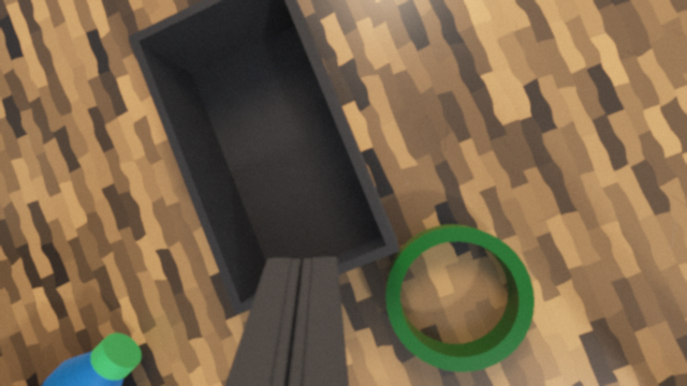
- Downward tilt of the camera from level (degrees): 83 degrees
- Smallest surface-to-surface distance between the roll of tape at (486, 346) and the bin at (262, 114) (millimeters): 7 mm
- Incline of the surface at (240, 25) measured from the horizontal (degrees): 90 degrees
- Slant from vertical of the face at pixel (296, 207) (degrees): 90 degrees
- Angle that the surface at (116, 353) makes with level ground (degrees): 90 degrees
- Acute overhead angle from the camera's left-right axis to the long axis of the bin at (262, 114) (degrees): 68 degrees
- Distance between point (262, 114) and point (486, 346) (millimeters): 227 mm
